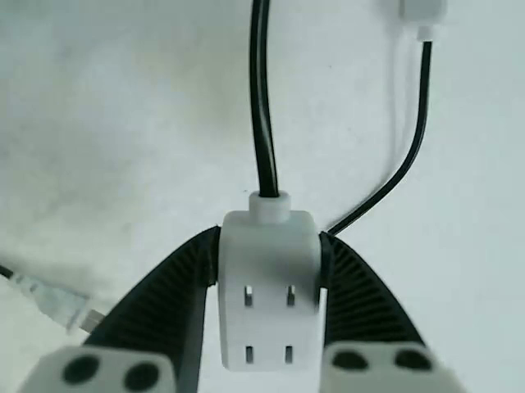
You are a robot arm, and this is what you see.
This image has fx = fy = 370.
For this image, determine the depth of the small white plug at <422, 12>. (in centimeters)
Close to 18.7 cm.
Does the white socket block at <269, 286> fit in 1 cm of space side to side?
no
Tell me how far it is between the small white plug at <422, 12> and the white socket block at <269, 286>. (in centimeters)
Looks like 16.0 cm.
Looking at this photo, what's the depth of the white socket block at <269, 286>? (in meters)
Depth: 0.117 m.
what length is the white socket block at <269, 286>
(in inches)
About 2.3 in, I think.
